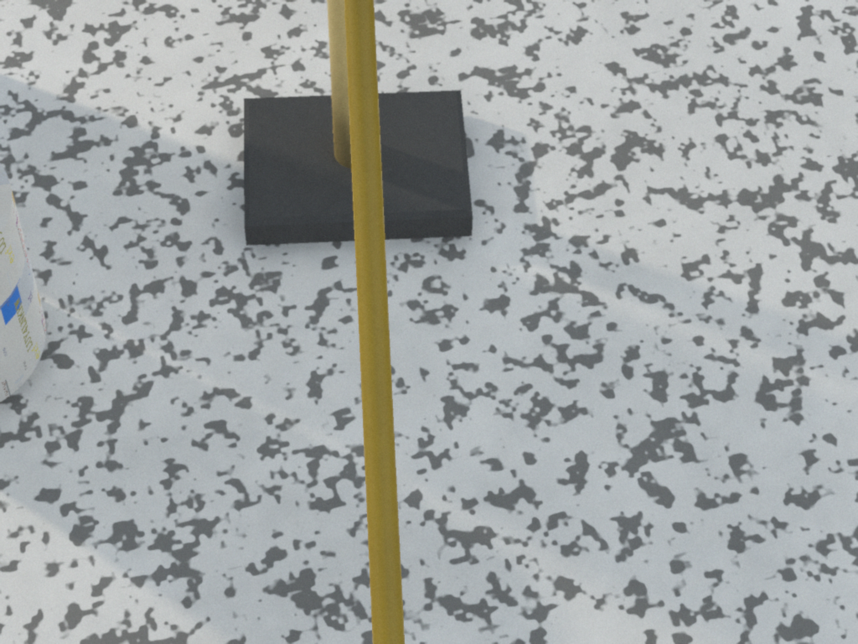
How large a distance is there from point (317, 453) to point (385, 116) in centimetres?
14.1

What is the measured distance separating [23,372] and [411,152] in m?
0.163

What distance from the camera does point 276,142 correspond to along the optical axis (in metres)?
0.715

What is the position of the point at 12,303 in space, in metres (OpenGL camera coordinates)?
(-0.135, 0.006, -0.632)

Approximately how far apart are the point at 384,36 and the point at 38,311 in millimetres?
192

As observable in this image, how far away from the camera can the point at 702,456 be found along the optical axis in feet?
2.146

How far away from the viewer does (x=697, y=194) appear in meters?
0.721

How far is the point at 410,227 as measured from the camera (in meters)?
0.700

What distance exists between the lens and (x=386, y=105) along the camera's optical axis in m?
0.726

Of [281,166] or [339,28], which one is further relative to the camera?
[281,166]

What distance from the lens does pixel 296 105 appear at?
0.726 meters

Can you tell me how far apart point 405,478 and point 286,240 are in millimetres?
107

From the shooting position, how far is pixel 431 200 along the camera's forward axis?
69.9 cm

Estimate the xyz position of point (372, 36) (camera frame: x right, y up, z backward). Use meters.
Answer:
(-0.012, 0.060, -0.409)

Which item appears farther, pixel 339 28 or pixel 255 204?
pixel 255 204

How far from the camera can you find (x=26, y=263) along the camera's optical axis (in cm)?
64.0

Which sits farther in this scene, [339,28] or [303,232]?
[303,232]

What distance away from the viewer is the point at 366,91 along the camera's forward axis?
1.334 ft

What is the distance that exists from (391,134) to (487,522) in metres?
0.160

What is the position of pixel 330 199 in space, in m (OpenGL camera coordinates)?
(-0.035, 0.044, -0.699)

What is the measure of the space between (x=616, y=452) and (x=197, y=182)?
19.0cm
